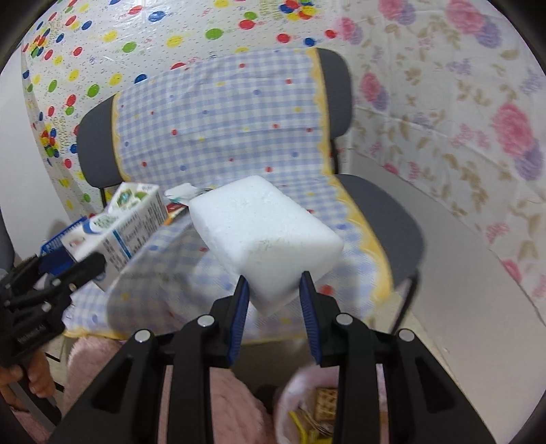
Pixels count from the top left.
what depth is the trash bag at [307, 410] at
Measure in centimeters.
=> The trash bag at [307, 410] has a depth from the camera of 32.4 cm.
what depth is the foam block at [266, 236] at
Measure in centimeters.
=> The foam block at [266, 236] has a depth from the camera of 12.8 cm.
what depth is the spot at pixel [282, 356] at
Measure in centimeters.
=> The spot at pixel [282, 356] has a depth from the camera of 58.2 cm.
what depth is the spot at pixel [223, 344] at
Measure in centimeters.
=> The spot at pixel [223, 344] has a depth from the camera of 6.8 cm.
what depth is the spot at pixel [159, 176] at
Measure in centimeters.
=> The spot at pixel [159, 176] has a depth from the camera of 49.5 cm.
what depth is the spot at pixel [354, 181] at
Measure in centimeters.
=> The spot at pixel [354, 181] has a depth from the camera of 44.7 cm.
